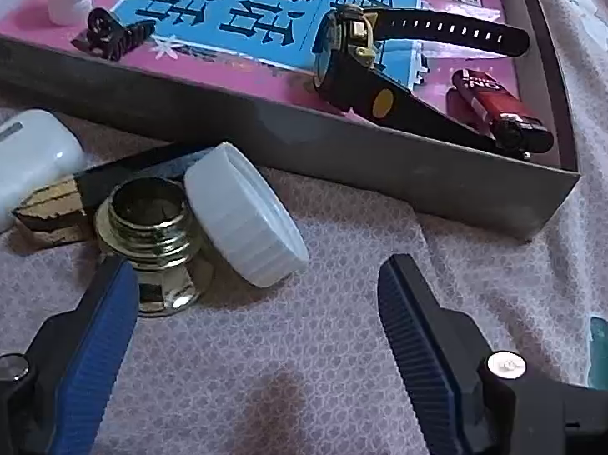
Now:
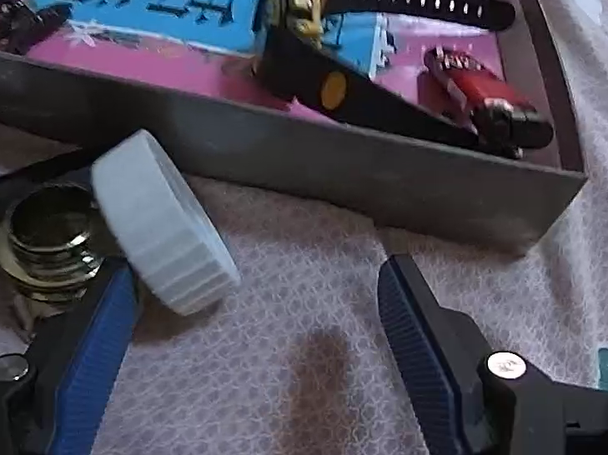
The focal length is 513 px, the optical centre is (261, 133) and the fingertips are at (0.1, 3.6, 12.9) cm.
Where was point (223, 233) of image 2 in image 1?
[294, 216]
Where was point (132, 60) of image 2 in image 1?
[211, 71]
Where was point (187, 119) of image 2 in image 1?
[268, 121]
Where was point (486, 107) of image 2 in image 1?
[502, 120]
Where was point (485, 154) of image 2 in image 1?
[500, 155]
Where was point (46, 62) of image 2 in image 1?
[140, 70]
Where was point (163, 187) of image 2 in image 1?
[238, 185]
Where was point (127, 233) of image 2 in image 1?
[210, 222]
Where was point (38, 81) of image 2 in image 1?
[130, 85]
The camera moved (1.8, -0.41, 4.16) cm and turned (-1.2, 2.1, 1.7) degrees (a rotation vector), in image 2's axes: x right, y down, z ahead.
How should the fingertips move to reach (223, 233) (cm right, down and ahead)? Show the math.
Match in image 1: (294, 216)
Lens distortion: small
Without the rotation = (294, 216) rotated by (1.2, -2.1, -1.7) degrees = (277, 204)
Disparity in x = 277 - 223 = 54 px
Pixels from centre = 277 - 261 = 16 px
Depth = (focal length · move right - pixels from centre · move ahead) / disparity = (513 · 1.8 - 16 · 4.16) / 54 = (923.4 - 66.56) / 54 = 856.84 / 54 = 15.9 cm
Right of the camera = (x - centre x) · depth / focal length = (223 - 261) · 15.9 / 513 = -1.2 cm
Down from the camera = (y - centre y) · depth / focal length = (233 - 133) · 15.9 / 513 = 3.1 cm
From the fingertips = (right, down, depth) - fingertips = (-1.2, 3.1, 15.9) - (0.1, 3.6, 12.9) = (-1.3, -0.5, 3.0) cm
Would the fingertips close on that exact spot? no
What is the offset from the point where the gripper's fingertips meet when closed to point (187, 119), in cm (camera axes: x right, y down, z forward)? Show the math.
Match in image 1: (268, 121)
Lens distortion: small
Without the rotation = (268, 121) rotated by (1.2, -2.1, -1.7) degrees = (249, 110)
Disparity in x = 249 - 187 = 62 px
Pixels from centre = 249 - 261 = -12 px
Depth = (focal length · move right - pixels from centre · move ahead) / disparity = (513 · 1.8 - (-12) · 4.16) / 62 = (923.4 - (-49.92)) / 62 = 973.32 / 62 = 15.7 cm
Right of the camera = (x - centre x) · depth / focal length = (187 - 261) · 15.7 / 513 = -2.3 cm
Down from the camera = (y - centre y) · depth / focal length = (119 - 133) · 15.7 / 513 = -0.4 cm
From the fingertips = (right, down, depth) - fingertips = (-2.3, -0.4, 15.7) - (0.1, 3.6, 12.9) = (-2.4, -4.0, 2.8) cm
Would the fingertips close on that exact spot? no
